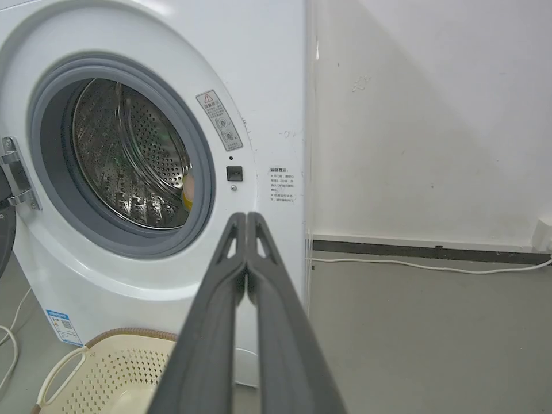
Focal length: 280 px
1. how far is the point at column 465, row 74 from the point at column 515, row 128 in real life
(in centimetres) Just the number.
19.9
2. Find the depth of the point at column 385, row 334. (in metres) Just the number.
0.725
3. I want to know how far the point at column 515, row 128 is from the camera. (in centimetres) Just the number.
78.5
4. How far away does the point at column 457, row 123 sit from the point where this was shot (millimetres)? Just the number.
797
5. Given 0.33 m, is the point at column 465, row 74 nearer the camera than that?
no
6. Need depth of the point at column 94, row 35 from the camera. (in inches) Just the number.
13.3
